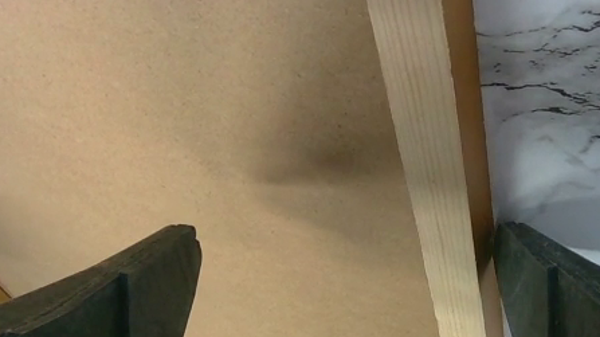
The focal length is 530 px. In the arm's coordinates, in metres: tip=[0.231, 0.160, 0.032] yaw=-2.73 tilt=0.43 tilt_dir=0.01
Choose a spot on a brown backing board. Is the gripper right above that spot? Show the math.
Brown backing board: pixel (156, 59)
Where the gripper would land: (364, 205)
Offset right in the image ≈ -0.065 m
Offset up in the image ≈ 0.037 m
Image right, in the arm's axes = (cos(yaw), sin(yaw)) = (cos(-2.73), sin(-2.73)) = (-0.916, -0.400)
Image up, in the arm's axes = (-sin(yaw), cos(yaw)) = (0.400, -0.916)
Move = offset right × image right + offset up × image up = -0.065 × (-0.916, -0.400) + 0.037 × (0.400, -0.916) = (0.074, -0.008) m
New position = tip + move = (0.231, 0.160) + (0.074, -0.008) = (0.305, 0.152) m
Distance to move = √(0.074² + (-0.008)²) = 0.074 m
Lined up (within 0.02 m)? 0.074 ≥ 0.02, so no
